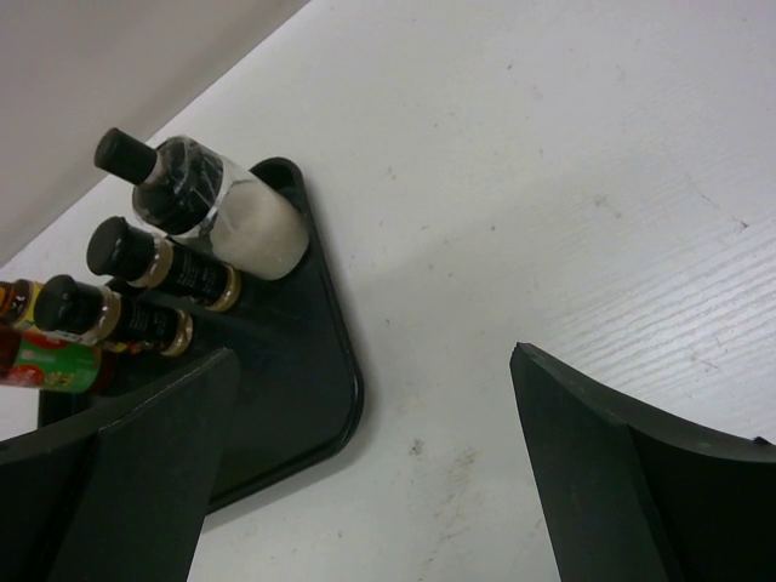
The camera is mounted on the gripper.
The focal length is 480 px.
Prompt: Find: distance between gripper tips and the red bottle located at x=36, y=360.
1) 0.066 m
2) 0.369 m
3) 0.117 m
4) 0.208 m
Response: 2

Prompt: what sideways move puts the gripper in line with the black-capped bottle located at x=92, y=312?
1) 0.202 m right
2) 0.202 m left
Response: 2

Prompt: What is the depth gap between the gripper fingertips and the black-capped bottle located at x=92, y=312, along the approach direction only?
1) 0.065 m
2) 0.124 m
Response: 2

